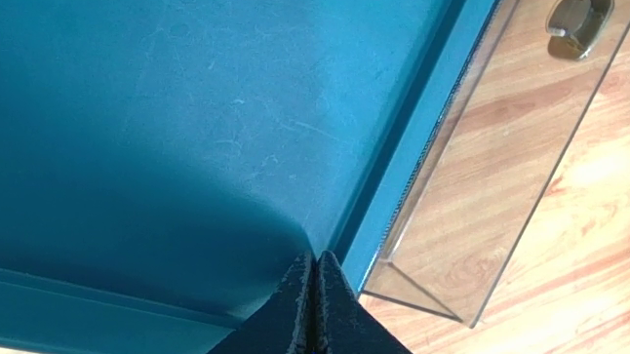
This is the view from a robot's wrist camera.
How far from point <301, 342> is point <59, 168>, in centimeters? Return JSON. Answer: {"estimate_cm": 5.6}
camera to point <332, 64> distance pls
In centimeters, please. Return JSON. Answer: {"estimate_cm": 13.2}
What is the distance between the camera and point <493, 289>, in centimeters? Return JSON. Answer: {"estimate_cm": 42.0}
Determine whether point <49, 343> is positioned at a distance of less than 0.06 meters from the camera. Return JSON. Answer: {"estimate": false}
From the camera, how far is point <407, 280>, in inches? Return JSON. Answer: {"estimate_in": 14.9}
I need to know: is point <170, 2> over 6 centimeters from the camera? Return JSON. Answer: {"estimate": true}
